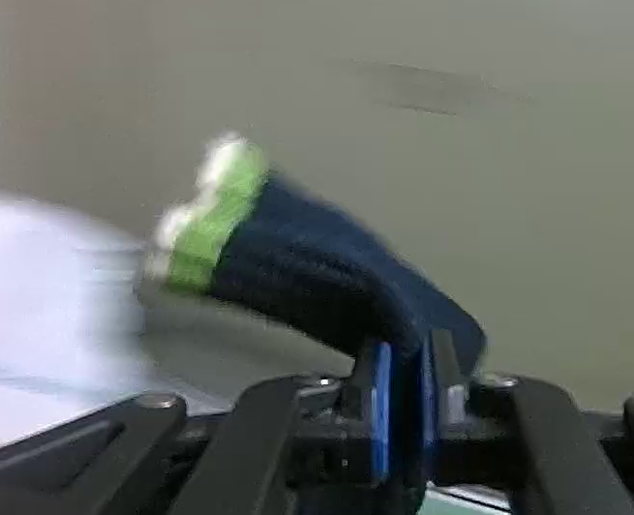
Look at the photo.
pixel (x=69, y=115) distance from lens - 51.1 centimetres
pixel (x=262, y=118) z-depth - 44.1 centimetres
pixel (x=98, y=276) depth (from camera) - 43.5 centimetres
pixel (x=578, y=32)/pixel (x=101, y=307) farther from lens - pixel (x=101, y=307)
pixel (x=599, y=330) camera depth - 38.0 centimetres
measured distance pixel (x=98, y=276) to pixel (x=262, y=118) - 14.2 centimetres
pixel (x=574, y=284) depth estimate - 38.1 centimetres
